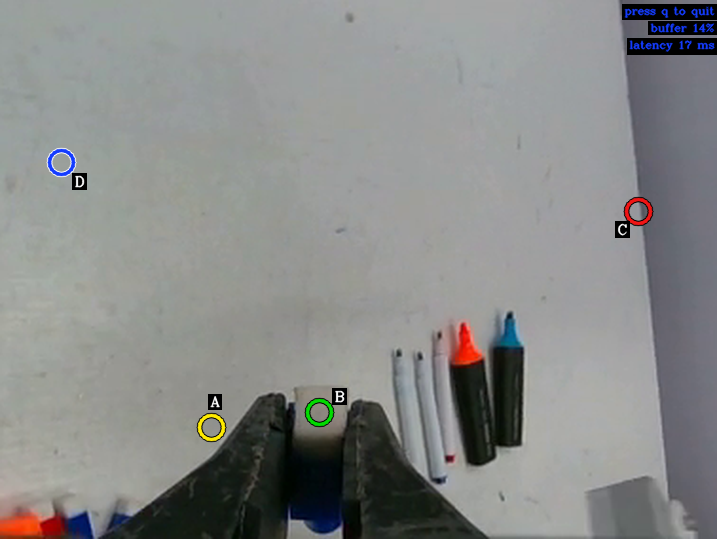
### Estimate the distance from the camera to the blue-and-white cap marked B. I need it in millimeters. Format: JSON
{"result_mm": 132}

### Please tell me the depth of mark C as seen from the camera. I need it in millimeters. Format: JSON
{"result_mm": 749}

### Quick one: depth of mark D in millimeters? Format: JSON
{"result_mm": 343}

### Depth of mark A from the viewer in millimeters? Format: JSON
{"result_mm": 377}

